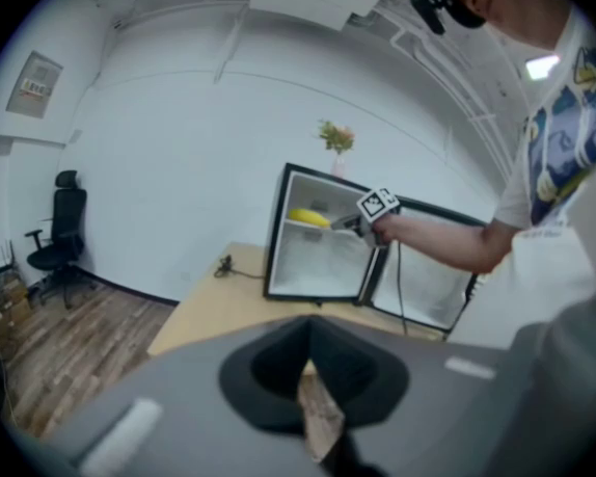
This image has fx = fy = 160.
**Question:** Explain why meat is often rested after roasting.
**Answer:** Resting lets the juices redistribute so the meat stays moist when cut.

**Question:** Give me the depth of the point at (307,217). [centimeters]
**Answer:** ~56 cm.

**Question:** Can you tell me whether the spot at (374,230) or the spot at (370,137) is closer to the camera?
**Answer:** The spot at (374,230).

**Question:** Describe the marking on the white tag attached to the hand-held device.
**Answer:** It has a black-and-white square pattern like a fiducial marker.

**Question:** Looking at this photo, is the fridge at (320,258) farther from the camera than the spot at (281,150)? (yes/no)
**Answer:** No.

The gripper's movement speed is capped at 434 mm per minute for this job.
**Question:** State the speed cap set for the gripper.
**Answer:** 434 mm per minute

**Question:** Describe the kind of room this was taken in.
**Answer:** It is a plain indoor room with white walls and a wood-look floor.

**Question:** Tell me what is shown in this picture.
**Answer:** A person uses a hand-held gripper at an open mini fridge with a yellow item on its shelf, while a black office chair stands in the background.

